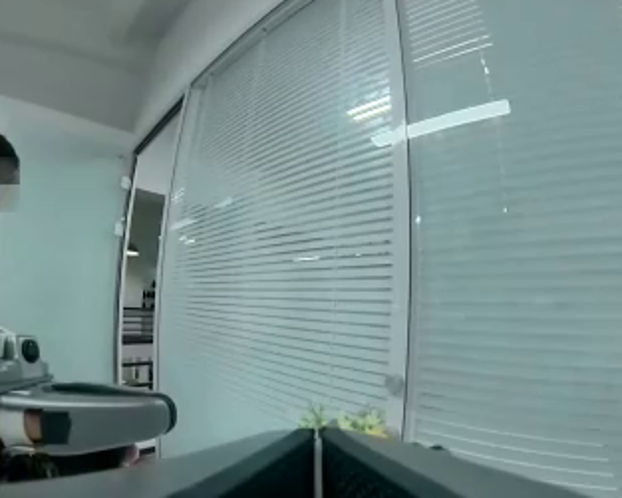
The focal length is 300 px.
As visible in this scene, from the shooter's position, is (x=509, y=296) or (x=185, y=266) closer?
(x=509, y=296)

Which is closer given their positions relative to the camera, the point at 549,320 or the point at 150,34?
the point at 549,320

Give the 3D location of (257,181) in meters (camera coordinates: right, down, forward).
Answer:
(-0.159, -0.203, 0.887)

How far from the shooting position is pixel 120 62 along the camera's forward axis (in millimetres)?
2128

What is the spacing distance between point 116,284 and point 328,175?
185.4 cm

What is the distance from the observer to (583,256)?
329 mm

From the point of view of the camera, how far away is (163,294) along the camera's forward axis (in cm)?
119.7

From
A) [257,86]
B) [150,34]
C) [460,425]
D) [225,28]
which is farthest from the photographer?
[150,34]

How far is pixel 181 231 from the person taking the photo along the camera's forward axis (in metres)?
1.18

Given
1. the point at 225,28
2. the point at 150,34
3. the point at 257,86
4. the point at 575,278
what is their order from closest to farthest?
the point at 575,278 < the point at 257,86 < the point at 225,28 < the point at 150,34

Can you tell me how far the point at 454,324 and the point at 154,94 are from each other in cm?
234.0

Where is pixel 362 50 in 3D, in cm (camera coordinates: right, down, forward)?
(12.7, -50.8, 69.8)

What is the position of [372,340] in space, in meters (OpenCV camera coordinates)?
(0.114, 0.168, 0.528)

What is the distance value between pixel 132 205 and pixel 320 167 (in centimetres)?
184.6

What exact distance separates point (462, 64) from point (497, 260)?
0.39m

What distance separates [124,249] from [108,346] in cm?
68.1

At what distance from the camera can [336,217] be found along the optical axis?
0.65 meters

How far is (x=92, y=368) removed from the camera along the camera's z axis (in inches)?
63.93

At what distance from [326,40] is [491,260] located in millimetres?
782

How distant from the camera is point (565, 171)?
36.2 centimetres

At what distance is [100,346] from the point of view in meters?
1.69

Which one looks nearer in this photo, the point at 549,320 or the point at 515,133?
the point at 549,320

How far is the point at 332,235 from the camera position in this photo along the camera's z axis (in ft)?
2.13
